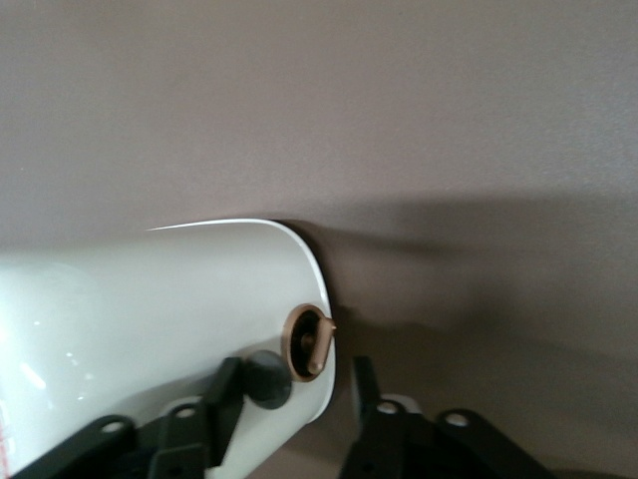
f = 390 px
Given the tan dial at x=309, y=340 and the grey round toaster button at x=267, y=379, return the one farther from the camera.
the tan dial
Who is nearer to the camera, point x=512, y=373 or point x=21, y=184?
point x=512, y=373
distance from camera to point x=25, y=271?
0.121 m
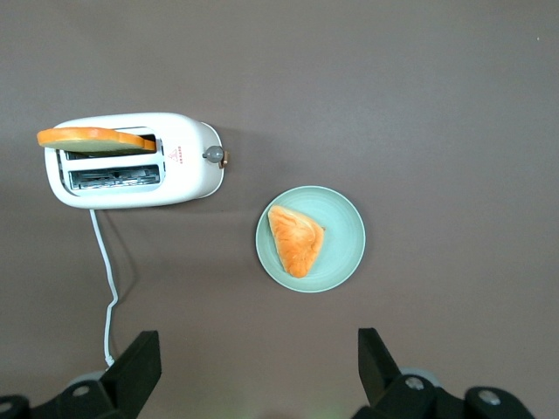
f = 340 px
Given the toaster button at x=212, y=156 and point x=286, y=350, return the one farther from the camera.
point x=286, y=350
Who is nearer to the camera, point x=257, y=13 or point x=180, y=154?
point x=180, y=154
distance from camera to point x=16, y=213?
0.640 m
